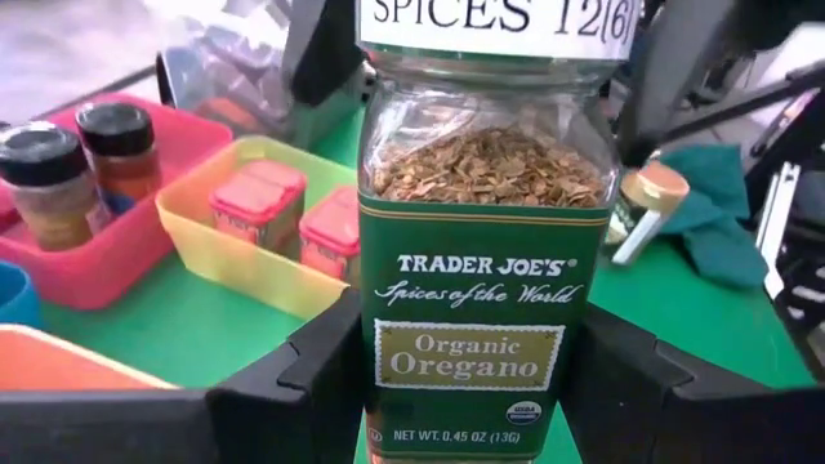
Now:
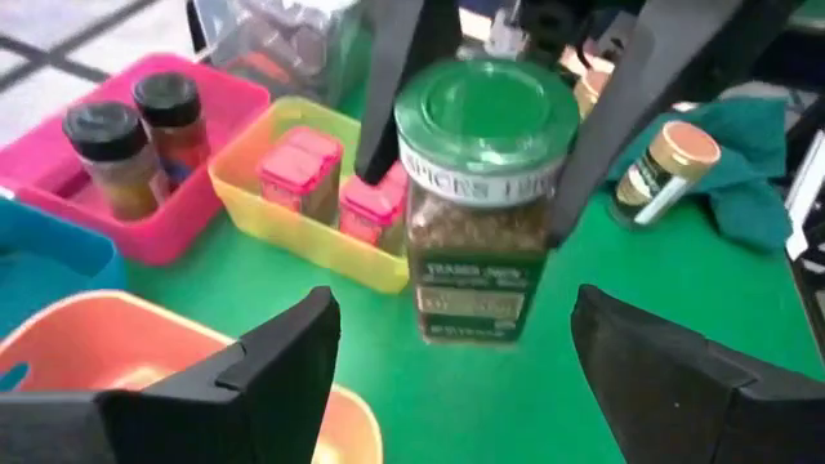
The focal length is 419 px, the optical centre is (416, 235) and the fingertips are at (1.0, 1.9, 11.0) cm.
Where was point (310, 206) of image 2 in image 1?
[267, 239]
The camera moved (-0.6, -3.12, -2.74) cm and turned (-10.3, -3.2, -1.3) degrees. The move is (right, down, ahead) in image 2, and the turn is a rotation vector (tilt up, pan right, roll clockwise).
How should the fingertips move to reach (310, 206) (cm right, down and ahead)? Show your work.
In image 1: (267, 239)
Lens distortion: small
With the camera's turn undone = (267, 239) rotated by (10.3, 3.2, 1.3) degrees = (292, 160)
Parallax in y = 160 - 206 = -46 px
Pixels from centre = 160 - 235 = -75 px
Depth = (focal length × move down - pixels from centre × move ahead) / parallax = (419 × (-3.12) - (-75) × (-2.74)) / (-46) = (-1307.28 - 205.5) / (-46) = -1512.78 / (-46) = 32.9 cm
Right of the camera = (x - centre x) × depth / focal length = (310 - 416) × 32.9 / 419 = -8.3 cm
Down from the camera = (y - centre y) × depth / focal length = (206 - 235) × 32.9 / 419 = -2.3 cm
From the fingertips = (right, down, depth) - fingertips = (-8.3, -2.3, 32.9) - (1.0, 1.9, 11.0) = (-9.3, -4.2, 21.9) cm
Between the fingers? no
